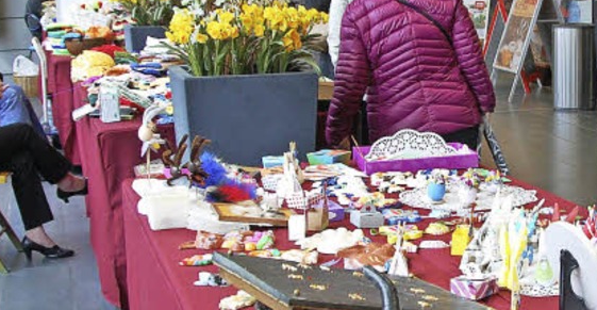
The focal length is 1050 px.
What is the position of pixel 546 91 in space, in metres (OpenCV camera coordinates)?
(2.43, -0.63, 10.16)

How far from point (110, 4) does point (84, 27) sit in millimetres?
331

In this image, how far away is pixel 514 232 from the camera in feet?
5.98

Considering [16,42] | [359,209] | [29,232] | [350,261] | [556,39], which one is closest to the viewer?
[350,261]

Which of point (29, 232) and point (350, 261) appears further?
point (29, 232)

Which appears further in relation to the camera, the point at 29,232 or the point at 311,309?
the point at 29,232

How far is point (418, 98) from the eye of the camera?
11.9ft

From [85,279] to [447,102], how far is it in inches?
76.0

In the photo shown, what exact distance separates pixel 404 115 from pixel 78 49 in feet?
10.7

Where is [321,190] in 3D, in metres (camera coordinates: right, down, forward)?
(0.06, 0.08, 2.48)

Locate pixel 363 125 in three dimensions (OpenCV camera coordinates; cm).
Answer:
(28, -13, 457)

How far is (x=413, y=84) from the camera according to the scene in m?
3.63

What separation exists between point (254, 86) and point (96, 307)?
1658 millimetres

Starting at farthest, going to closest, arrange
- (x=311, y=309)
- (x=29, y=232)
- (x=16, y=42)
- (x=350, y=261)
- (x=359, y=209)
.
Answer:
(x=16, y=42)
(x=29, y=232)
(x=359, y=209)
(x=350, y=261)
(x=311, y=309)

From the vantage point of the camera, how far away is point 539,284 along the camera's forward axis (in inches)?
70.4

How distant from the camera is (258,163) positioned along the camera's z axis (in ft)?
10.1

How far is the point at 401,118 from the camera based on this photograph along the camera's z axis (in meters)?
3.67

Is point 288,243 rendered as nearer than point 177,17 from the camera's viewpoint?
Yes

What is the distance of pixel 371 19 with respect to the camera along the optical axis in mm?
3639

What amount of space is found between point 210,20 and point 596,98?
6.86 meters

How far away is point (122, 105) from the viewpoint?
4.04 m

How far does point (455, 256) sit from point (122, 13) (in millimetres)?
4659

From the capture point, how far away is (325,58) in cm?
601
